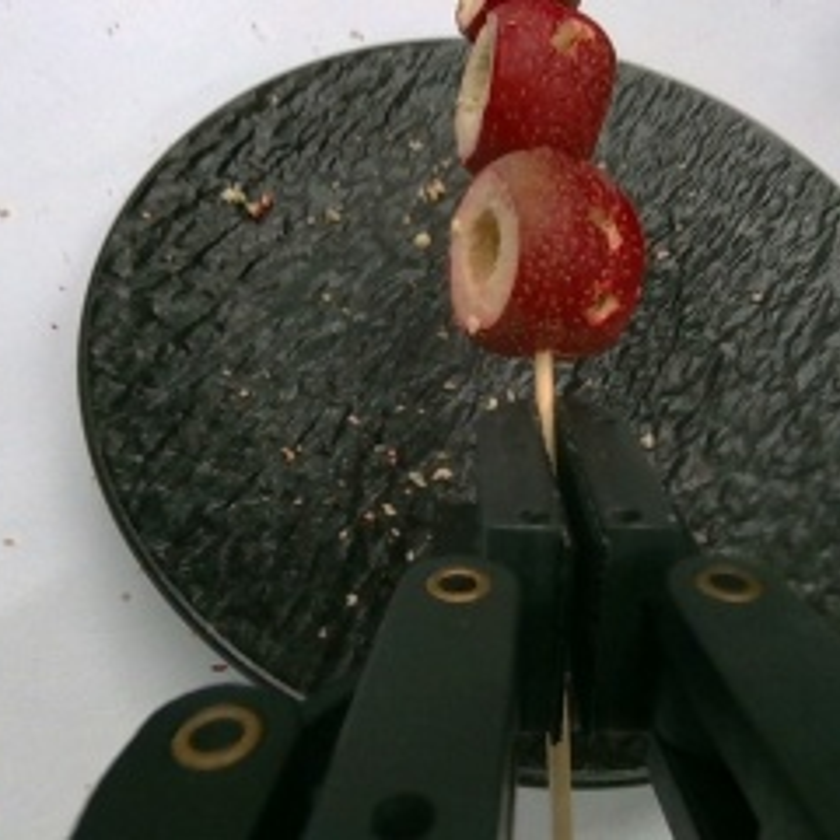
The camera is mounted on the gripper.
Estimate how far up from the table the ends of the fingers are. 6.6 cm.
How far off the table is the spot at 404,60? 2.1 cm.
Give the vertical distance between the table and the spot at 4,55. 0.0 cm.
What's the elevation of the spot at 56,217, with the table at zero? 0.0 cm.
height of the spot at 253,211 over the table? 1.7 cm.
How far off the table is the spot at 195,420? 1.7 cm.
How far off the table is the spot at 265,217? 1.5 cm.
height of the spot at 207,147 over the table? 2.2 cm.
